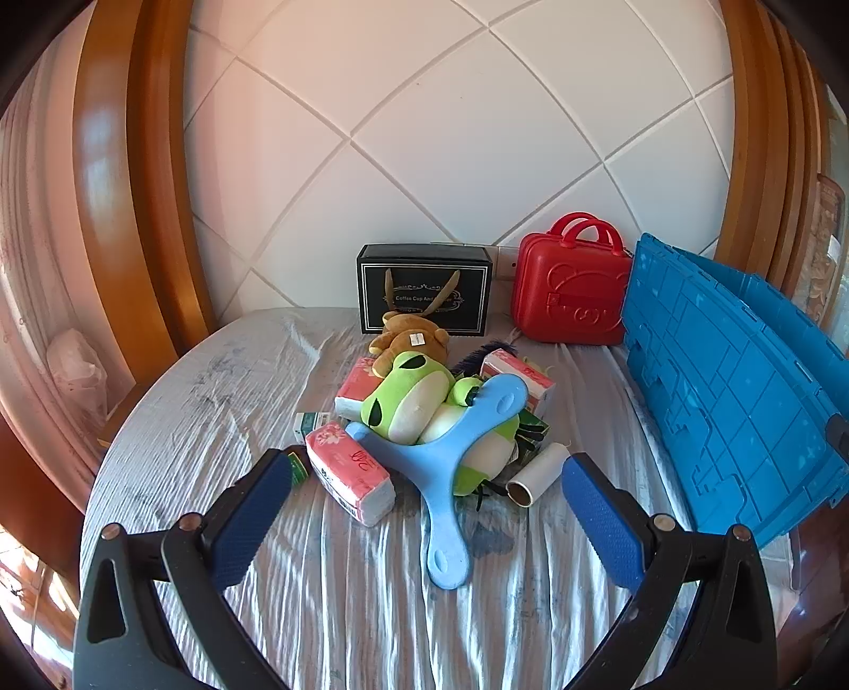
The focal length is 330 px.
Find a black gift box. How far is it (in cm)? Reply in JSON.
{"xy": [424, 289], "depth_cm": 64.6}
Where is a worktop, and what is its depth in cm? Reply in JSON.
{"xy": [212, 403], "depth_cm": 51.0}
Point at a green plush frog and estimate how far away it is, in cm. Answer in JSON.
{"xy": [408, 398], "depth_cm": 39.0}
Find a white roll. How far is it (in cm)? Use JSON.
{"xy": [538, 472], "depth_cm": 38.2}
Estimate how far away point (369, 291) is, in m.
0.651
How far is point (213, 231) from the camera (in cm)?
68.3
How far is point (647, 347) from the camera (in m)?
0.482
